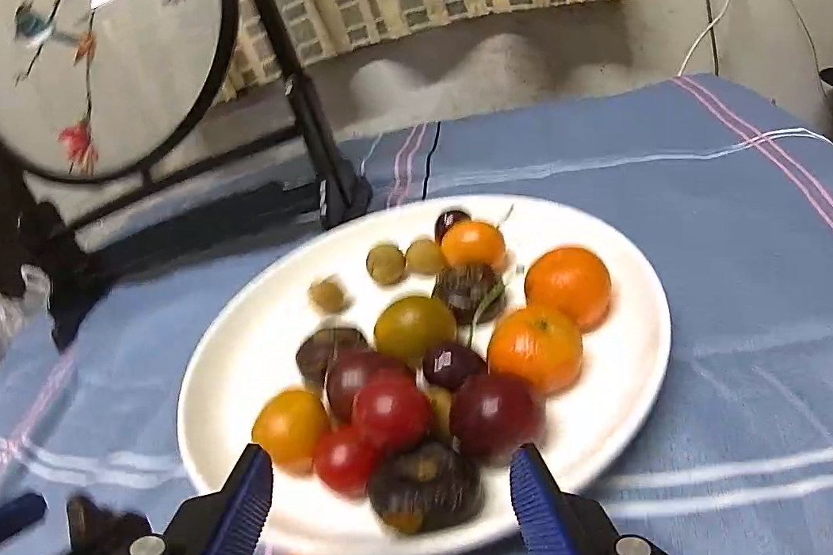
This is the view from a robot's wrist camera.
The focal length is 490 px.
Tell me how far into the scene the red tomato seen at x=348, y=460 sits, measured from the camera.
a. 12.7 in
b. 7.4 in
b. 7.4 in
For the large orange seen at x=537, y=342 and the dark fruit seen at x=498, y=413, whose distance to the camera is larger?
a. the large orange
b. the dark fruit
a. the large orange
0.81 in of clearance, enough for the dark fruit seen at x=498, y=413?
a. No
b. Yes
a. No
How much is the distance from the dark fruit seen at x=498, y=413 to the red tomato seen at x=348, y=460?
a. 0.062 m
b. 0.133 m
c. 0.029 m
a. 0.062 m
